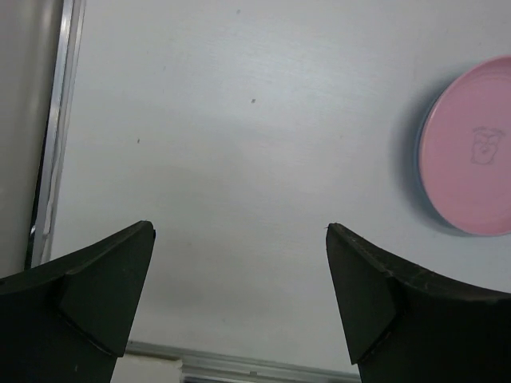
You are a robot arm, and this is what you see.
the pink plate near (465,140) forward offset from fingertips along the gripper's pointing direction - 8.1 in.
